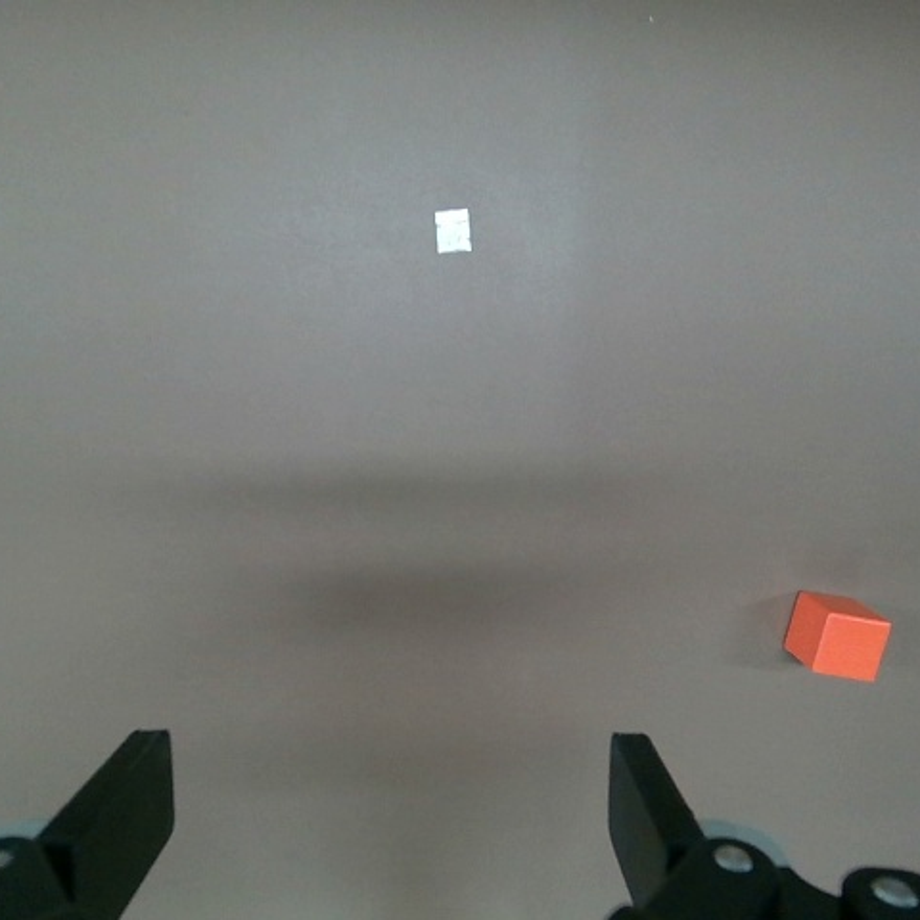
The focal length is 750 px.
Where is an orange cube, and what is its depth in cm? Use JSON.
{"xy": [838, 639], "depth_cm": 54.8}
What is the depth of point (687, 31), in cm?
51.7
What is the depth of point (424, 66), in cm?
51.7
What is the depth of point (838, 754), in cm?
62.2
